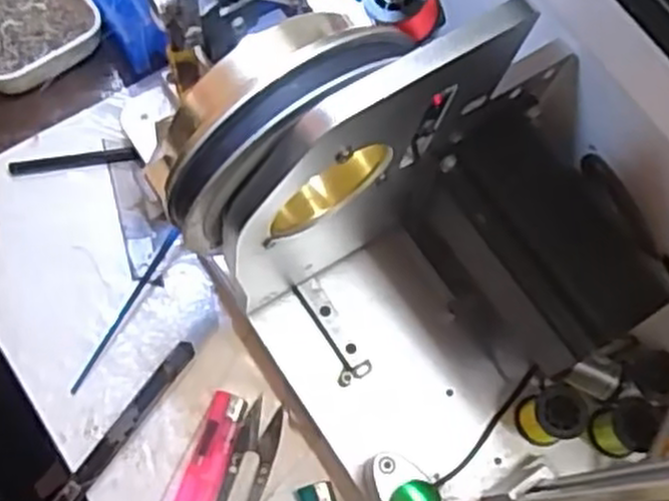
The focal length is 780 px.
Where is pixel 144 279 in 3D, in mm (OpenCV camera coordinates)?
(-113, 17, 454)

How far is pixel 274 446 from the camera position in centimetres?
43.0

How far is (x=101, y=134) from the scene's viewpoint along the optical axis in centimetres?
48.2

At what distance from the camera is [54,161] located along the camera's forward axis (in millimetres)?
473

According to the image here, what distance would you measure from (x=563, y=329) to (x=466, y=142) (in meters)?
0.095

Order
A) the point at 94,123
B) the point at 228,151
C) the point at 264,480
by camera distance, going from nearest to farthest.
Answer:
1. the point at 228,151
2. the point at 264,480
3. the point at 94,123

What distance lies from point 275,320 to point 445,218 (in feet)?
0.366

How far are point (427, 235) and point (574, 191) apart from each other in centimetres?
8.8

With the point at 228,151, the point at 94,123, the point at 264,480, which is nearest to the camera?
the point at 228,151

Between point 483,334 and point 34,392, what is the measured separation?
256mm

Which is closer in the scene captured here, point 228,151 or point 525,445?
point 228,151

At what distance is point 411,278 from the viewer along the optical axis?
0.457 meters

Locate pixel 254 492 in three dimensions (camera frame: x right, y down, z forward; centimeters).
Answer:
(-4.5, 13.3, 42.1)

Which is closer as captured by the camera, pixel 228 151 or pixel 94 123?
pixel 228 151

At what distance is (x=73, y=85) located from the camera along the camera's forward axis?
1.642 ft

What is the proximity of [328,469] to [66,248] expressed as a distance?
20.2cm

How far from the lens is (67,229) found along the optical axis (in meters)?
0.463

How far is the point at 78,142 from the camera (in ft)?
1.574

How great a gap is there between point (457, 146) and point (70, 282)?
23.9cm

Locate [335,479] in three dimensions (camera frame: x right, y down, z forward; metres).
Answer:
(-0.001, 0.126, 0.427)

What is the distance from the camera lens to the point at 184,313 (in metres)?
0.452

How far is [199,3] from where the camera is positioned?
0.378 metres

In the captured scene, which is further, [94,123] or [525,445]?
[94,123]
